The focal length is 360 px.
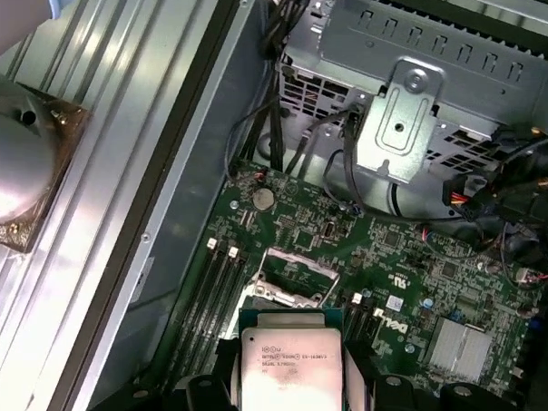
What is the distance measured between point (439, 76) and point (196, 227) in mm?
221

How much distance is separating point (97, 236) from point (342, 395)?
301 millimetres

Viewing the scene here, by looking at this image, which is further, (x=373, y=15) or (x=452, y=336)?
(x=452, y=336)

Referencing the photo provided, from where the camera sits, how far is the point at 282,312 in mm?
152

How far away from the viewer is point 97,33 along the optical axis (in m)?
0.381

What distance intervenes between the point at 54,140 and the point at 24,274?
139 mm

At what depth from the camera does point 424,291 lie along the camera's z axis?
32.3 cm

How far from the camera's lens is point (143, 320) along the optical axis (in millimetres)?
255

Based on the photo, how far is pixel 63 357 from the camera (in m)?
0.346

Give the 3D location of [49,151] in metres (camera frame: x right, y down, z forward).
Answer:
(-0.219, -0.052, 0.345)

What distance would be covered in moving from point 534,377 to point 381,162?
23.8 cm

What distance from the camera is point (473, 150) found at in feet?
0.939

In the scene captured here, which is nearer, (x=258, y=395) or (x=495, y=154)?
(x=258, y=395)

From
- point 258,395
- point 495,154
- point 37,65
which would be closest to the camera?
point 258,395

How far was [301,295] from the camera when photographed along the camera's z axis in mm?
325

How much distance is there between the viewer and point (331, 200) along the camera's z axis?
334mm

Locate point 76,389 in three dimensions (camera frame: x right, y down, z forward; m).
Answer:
(-0.099, 0.093, 0.176)

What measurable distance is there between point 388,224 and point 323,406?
0.707 ft

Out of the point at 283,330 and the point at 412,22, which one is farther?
the point at 412,22

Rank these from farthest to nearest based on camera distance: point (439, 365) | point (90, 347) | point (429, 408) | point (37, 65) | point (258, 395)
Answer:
point (37, 65) > point (439, 365) > point (90, 347) > point (258, 395) > point (429, 408)

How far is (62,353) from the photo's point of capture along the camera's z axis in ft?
1.135

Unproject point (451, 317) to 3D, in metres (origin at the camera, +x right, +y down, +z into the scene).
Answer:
(0.158, 0.100, 0.318)

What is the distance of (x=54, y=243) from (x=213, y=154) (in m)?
0.209
